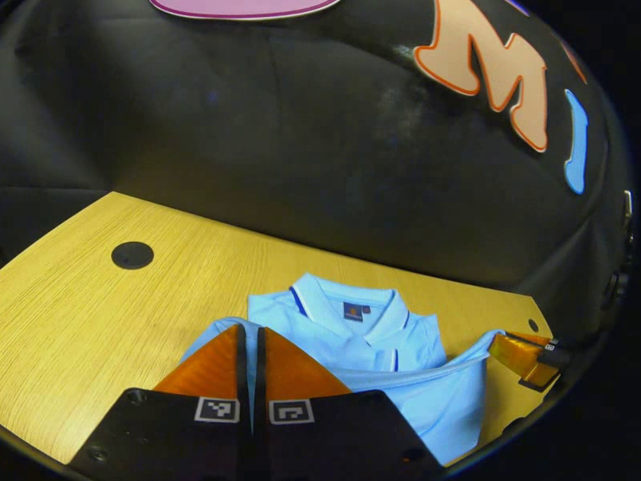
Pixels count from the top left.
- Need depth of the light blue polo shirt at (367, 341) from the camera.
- 247 mm
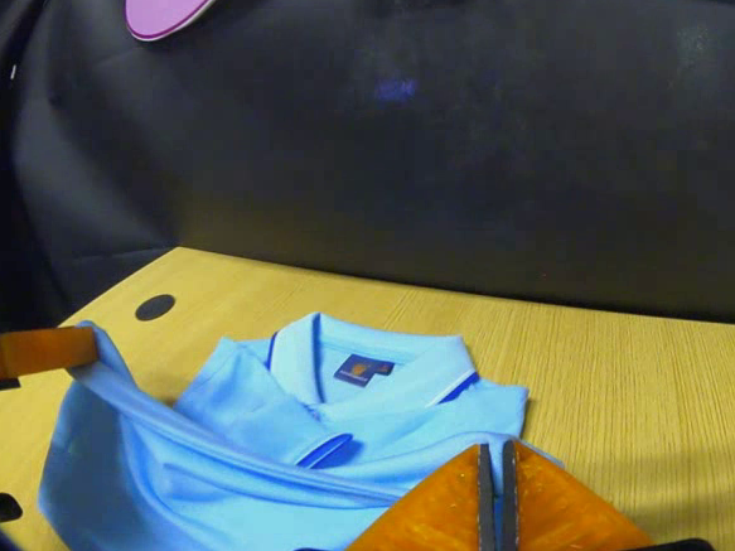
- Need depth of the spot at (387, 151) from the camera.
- 316 mm
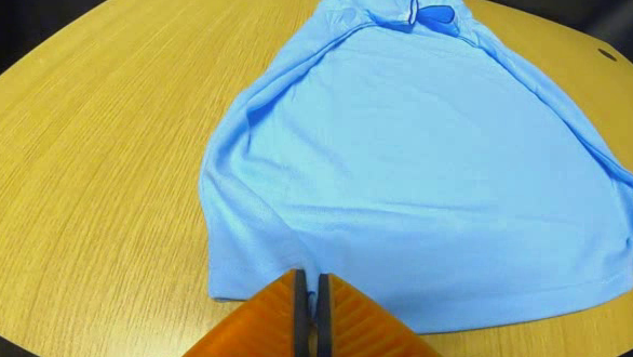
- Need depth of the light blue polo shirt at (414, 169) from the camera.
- 210 mm
